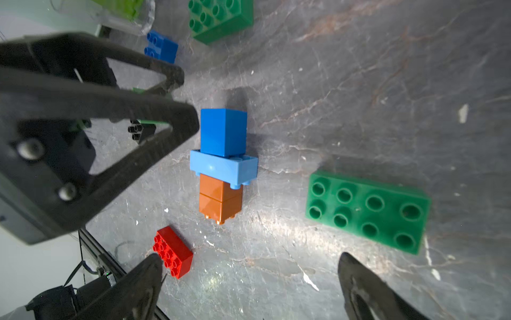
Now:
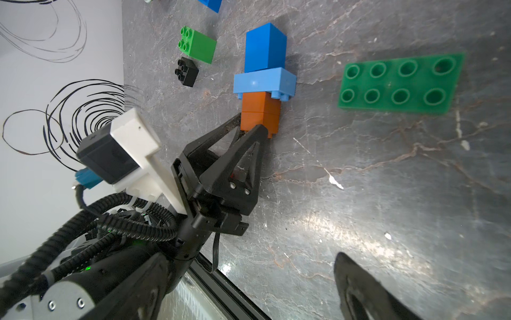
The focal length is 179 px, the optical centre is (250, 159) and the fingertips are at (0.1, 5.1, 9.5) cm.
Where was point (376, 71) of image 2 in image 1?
[343, 194]
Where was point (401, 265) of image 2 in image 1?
out of view
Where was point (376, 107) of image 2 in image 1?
[346, 229]
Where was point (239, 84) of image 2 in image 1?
[196, 163]
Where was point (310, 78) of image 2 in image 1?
[275, 167]
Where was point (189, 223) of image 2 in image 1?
out of view
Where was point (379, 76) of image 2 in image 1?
[346, 202]
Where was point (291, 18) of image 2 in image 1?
[250, 98]
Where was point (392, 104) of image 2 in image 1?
[361, 232]
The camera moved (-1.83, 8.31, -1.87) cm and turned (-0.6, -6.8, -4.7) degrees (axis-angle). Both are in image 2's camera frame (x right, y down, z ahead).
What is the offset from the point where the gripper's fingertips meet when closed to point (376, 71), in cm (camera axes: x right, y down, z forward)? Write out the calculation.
Match in image 1: (343, 194)
Lens distortion: small
Without the rotation = (343, 194) rotated by (0.6, 6.8, 4.7) degrees = (368, 203)
Shift in y = 203 − 71 = 132 px
Pixels from centre = 203 − 159 = 44 px
Depth = (focal length × move down − pixels from centre × move ahead) ÷ shift = (179 × 8.31 − 44 × (-1.87)) ÷ 132 = (1487.49 − (-82.28)) ÷ 132 = 1569.77 ÷ 132 = 11.9 cm
Right of the camera ≈ 8.4 cm
Down from the camera ≈ -5.5 cm
Offset = (right, down, depth) − fingertips = (8.4, -5.5, 11.9) − (0.1, 5.1, 9.5) = (8.3, -10.6, 2.4) cm
Between the fingers? no
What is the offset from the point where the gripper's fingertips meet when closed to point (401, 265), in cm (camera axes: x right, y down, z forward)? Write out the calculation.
Match in image 1: out of view, so can't triangulate
Depth by eye ≈ 14.1 cm
Right of the camera ≈ 12.0 cm
Down from the camera ≈ 7.8 cm
Offset = (right, down, depth) − fingertips = (12.0, 7.8, 14.1) − (0.1, 5.1, 9.5) = (11.9, 2.7, 4.6) cm
Between the fingers? no
